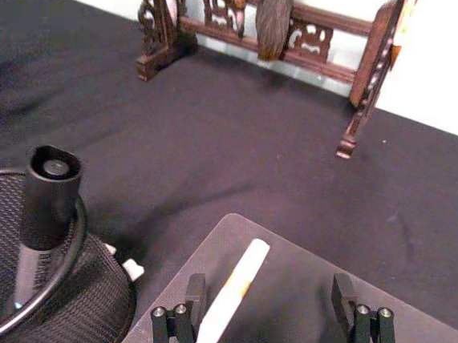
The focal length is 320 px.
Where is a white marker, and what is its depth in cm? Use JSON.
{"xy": [221, 311], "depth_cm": 20.3}
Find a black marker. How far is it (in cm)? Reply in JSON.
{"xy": [54, 171], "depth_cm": 11.7}
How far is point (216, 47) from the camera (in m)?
0.426
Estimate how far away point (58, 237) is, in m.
0.136
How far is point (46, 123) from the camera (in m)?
0.321
